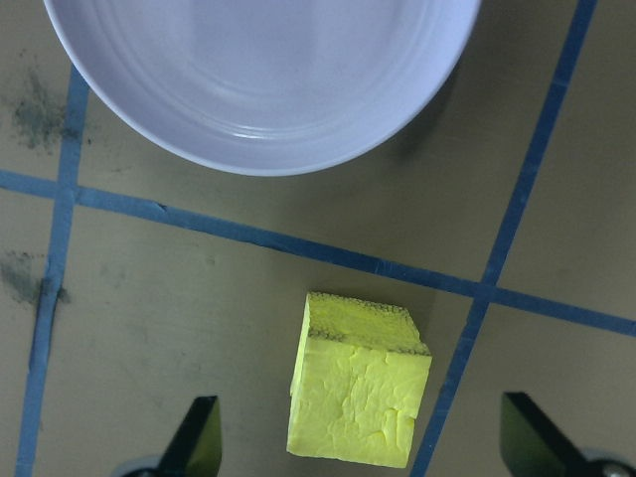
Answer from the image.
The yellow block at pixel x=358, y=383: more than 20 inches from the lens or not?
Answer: no
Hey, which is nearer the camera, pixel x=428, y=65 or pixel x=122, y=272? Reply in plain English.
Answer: Pretty sure it's pixel x=428, y=65.
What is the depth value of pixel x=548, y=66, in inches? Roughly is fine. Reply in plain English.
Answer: I'd estimate 10 inches.
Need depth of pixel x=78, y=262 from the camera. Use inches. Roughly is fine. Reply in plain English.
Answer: 10 inches from the camera.
